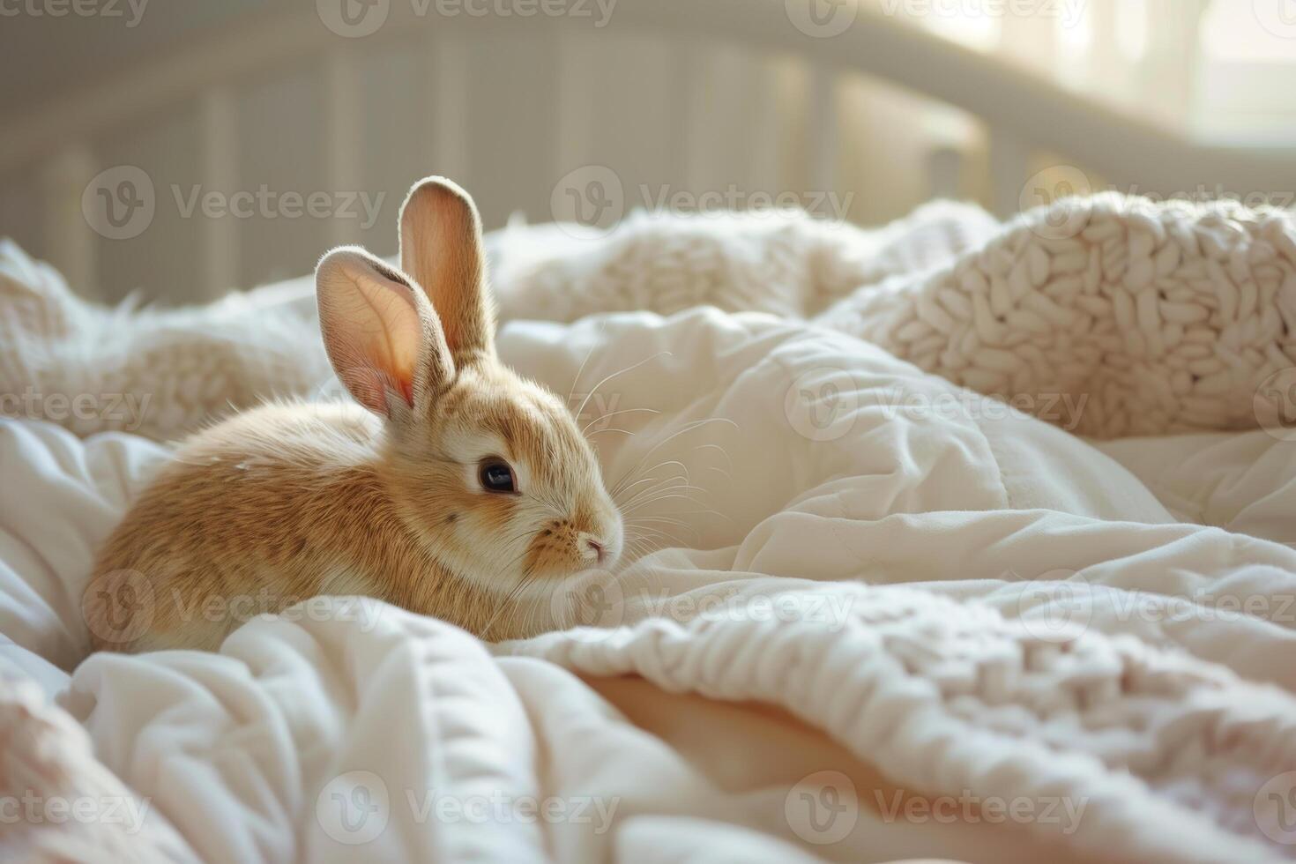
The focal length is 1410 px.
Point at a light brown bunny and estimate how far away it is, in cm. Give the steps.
Position in the image: (371, 469)
Endpoints: (91, 632), (534, 383)
Size in pixels = sqrt((534 - 91)^2 + (632 - 383)^2) = 508 px
True size: about 17.0 cm
Distance from the camera = focal length * true size / size in pixels = 1410 * 17.0 / 508 = 47.2 cm
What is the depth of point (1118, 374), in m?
0.540
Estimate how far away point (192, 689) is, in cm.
36.3
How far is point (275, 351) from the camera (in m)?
0.623
